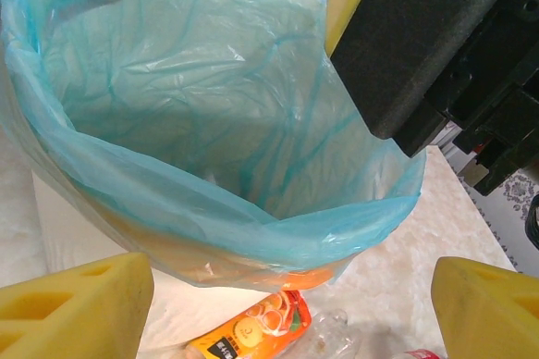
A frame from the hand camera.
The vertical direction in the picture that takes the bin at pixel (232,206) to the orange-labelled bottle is down.
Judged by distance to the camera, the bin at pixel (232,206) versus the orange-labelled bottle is closer.
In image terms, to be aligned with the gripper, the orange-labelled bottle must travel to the right.
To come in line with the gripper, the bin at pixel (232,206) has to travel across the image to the right.
